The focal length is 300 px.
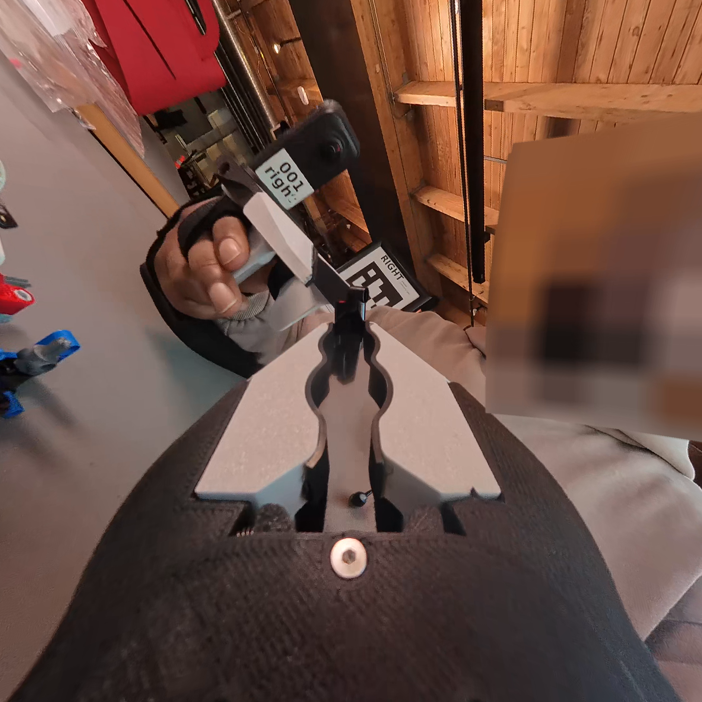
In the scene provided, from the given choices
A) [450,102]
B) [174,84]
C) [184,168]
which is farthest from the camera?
[184,168]

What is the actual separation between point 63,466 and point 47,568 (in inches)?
1.41

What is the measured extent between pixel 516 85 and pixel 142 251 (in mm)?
3492

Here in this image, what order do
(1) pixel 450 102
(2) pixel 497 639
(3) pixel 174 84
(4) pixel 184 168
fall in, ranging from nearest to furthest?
(2) pixel 497 639 → (3) pixel 174 84 → (1) pixel 450 102 → (4) pixel 184 168

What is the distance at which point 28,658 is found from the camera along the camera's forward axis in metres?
0.074

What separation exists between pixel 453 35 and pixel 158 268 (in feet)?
10.788

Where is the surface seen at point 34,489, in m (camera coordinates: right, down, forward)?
(-0.105, 0.046, 0.099)

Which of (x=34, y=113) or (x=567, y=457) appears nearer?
(x=567, y=457)

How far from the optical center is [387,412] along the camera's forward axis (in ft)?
0.275

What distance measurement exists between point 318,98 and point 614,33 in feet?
13.528

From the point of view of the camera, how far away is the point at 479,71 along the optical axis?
242.1 cm

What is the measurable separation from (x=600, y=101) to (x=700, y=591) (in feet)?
9.578

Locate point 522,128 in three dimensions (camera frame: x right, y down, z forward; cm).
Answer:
(159.0, -204.1, 279.3)

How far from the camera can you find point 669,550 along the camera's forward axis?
218 millimetres

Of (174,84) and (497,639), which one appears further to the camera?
(174,84)

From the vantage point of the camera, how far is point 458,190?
3994 millimetres

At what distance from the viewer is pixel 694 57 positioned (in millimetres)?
1708

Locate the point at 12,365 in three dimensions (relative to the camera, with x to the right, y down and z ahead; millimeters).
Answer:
(-115, 5, 102)

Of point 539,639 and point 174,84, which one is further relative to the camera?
point 174,84

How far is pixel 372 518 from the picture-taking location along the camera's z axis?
24.8 centimetres

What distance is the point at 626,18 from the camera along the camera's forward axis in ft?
6.046

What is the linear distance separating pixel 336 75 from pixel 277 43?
2.533 metres

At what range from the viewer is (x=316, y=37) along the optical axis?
3299mm
